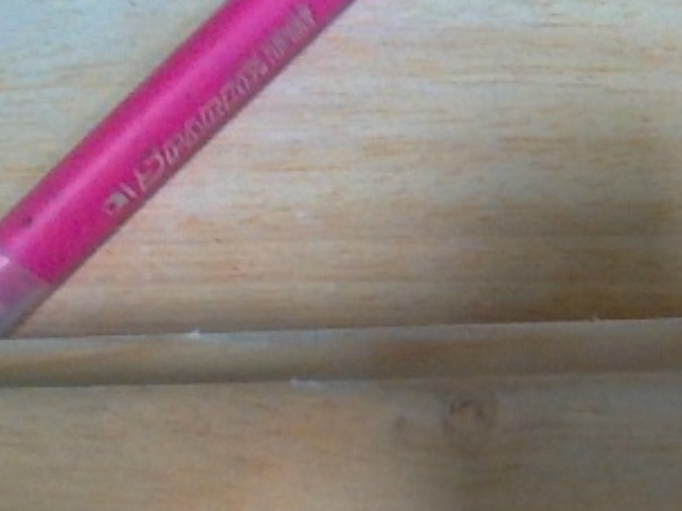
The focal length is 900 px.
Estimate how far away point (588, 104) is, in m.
0.156
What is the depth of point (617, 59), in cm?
15.7
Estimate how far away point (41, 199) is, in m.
0.146
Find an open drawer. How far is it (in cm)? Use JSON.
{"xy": [453, 476], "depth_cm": 6.8}
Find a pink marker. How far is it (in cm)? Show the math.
Position in the image: (160, 113)
Edges: (116, 109), (174, 169)
Size in pixels = √((174 - 116)² + (169 - 109)²) = 83 px
Real size ≈ 1.3 cm
Depth = focal length · real size / size in pixels = 900 · 1.3 / 83 = 14.1 cm
